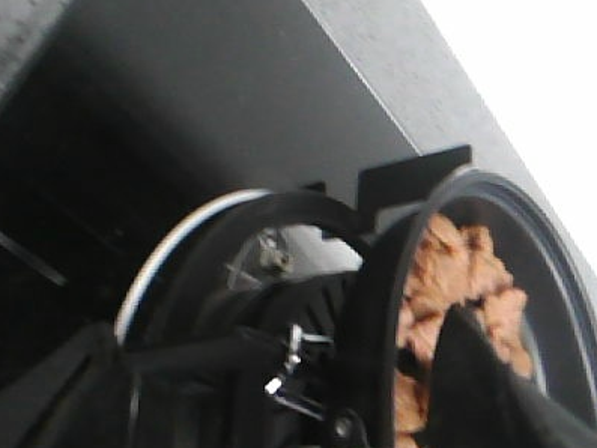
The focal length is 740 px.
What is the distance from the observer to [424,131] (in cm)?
39.6

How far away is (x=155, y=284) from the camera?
0.216 metres

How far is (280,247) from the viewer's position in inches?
10.43

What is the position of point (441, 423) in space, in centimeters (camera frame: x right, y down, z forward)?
(2.3, 3.3, 12.1)

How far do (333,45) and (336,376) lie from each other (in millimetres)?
198

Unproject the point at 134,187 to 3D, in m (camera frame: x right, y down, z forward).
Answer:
(-0.050, -0.011, 0.227)

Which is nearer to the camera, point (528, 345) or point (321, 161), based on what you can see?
point (528, 345)

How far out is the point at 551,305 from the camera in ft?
0.901

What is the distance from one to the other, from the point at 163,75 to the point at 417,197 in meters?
0.103

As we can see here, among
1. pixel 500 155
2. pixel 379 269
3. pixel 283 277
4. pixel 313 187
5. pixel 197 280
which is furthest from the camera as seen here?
pixel 500 155

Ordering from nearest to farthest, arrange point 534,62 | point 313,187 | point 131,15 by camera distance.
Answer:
1. point 131,15
2. point 313,187
3. point 534,62

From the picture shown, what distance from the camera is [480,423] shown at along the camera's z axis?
0.106 metres

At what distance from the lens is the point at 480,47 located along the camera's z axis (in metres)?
0.442

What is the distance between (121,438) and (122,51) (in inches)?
5.97

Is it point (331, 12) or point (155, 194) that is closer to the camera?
point (155, 194)

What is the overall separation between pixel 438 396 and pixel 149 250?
12.5cm

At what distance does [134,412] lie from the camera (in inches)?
7.41

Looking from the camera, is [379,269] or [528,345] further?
[528,345]

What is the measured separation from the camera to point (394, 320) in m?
0.168

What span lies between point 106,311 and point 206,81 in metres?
0.095

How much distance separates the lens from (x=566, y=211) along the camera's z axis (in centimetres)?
53.9

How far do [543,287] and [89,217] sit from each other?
16.3 centimetres

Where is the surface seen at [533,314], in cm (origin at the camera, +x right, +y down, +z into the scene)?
(8.7, 3.4, 27.5)
